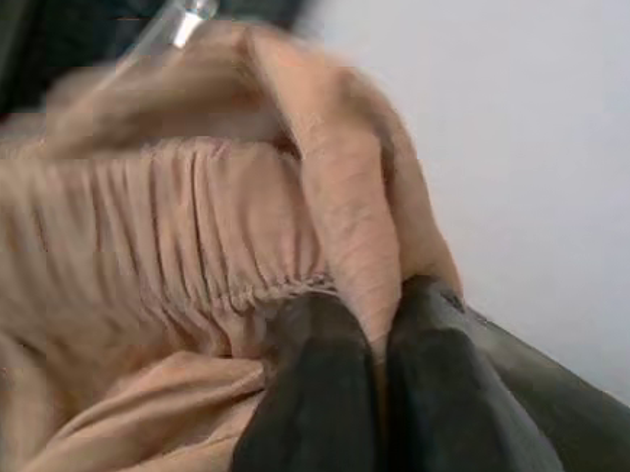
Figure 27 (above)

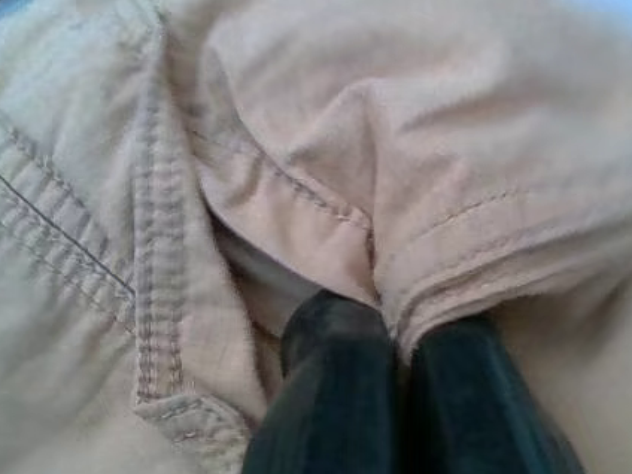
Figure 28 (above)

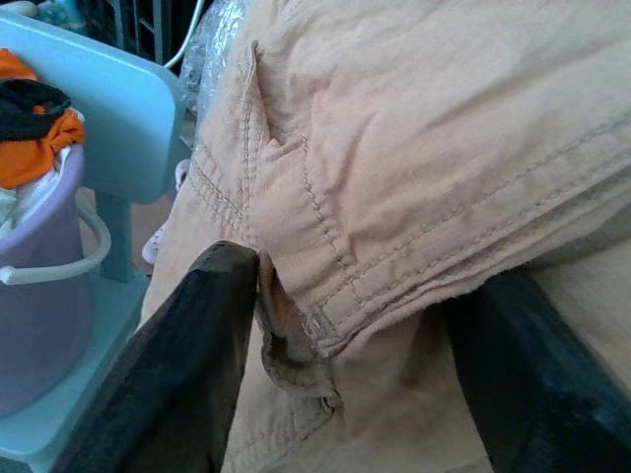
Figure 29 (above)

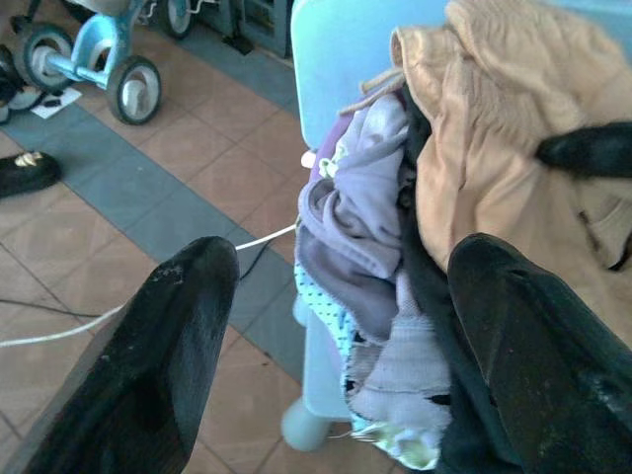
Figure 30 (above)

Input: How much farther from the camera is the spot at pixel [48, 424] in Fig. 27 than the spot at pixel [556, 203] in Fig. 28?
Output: 0.038 metres
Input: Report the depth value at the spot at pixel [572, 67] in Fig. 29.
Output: 0.067 metres
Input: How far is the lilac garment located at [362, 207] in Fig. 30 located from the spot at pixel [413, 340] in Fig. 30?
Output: 0.075 metres
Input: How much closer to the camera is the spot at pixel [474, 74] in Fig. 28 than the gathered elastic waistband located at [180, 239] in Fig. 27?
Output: 0.021 metres
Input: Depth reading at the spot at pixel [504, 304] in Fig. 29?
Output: 0.065 metres
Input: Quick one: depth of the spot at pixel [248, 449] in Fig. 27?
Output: 0.062 metres
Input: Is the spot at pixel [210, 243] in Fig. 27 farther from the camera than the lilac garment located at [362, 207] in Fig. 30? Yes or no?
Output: no
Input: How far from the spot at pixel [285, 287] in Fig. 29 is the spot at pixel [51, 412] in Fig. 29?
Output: 0.554 metres
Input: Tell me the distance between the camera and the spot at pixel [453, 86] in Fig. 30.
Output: 0.238 metres
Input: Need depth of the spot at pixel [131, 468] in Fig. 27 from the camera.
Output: 0.096 metres
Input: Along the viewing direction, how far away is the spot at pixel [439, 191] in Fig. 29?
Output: 0.070 metres
